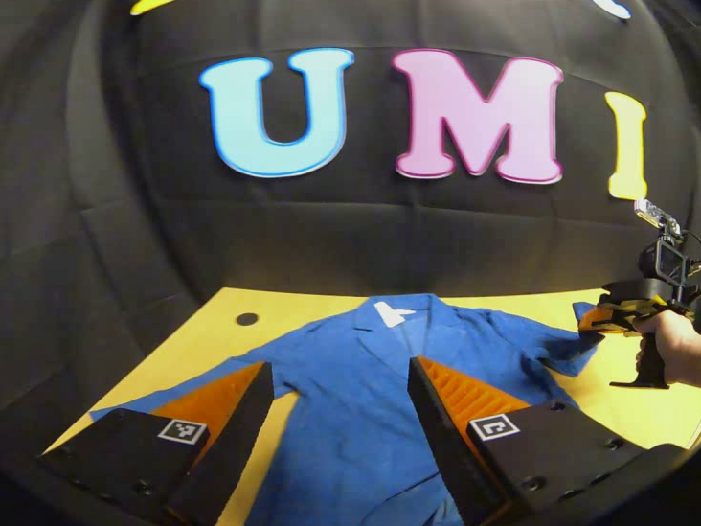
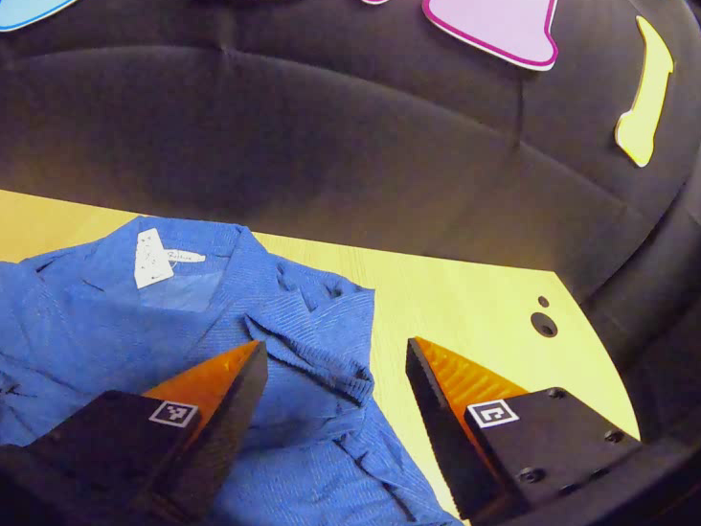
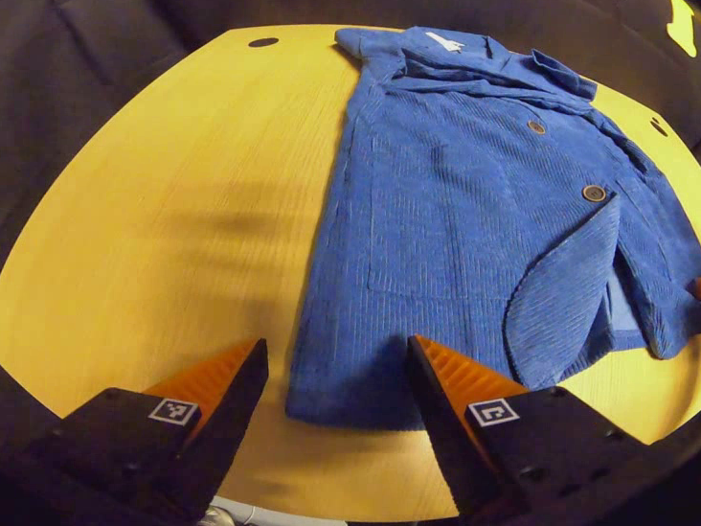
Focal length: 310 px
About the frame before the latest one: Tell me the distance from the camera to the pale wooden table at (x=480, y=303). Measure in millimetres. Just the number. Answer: 396
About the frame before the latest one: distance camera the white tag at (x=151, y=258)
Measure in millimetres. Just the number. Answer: 301
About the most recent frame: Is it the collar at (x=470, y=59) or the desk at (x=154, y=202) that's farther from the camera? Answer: collar
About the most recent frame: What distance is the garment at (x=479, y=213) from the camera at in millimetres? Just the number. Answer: 198
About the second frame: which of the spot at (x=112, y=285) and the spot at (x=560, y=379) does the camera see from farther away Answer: spot at (x=560, y=379)
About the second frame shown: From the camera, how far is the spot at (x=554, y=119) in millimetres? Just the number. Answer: 251
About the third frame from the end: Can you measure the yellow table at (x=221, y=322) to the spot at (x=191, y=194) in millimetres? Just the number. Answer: 363
